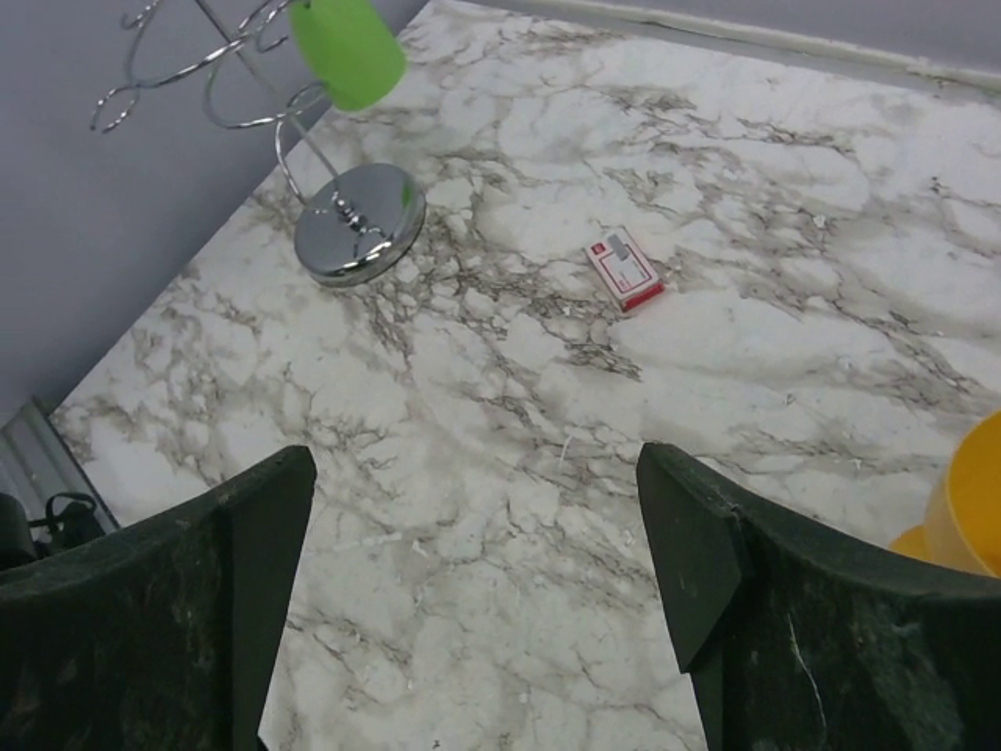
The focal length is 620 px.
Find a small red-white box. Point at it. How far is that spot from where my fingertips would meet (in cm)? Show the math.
Where the fingertips would meet: pixel (475, 454), depth ≈ 14.9 cm
Small red-white box: pixel (617, 257), depth ≈ 49.8 cm
Ahead = object depth - fingertip depth = 49.8 - 14.9 = 34.9 cm
Right of the fingertips ≈ 9.9 cm
Down from the fingertips ≈ -11.6 cm
Straight-line distance = sqrt(ahead^2 + right^2 + down^2) = sqrt(34.9^2 + 9.9^2 + (-11.6)^2) = 38.1 cm
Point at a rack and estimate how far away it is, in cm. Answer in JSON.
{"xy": [355, 227], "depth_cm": 61.8}
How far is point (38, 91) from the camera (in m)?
0.589
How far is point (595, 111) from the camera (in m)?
0.602
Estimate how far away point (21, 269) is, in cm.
64.5
